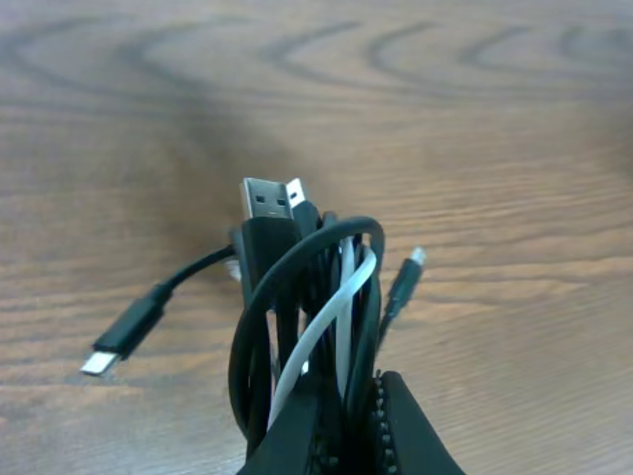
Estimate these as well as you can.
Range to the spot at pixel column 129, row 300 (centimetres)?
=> 30.9 centimetres
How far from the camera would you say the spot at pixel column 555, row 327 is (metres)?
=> 0.374 metres
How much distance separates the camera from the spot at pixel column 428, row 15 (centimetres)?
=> 44.5 centimetres
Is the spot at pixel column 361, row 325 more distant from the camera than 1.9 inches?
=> Yes
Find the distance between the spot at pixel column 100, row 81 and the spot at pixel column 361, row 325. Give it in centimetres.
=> 33.3 centimetres
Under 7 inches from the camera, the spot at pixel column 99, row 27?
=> No
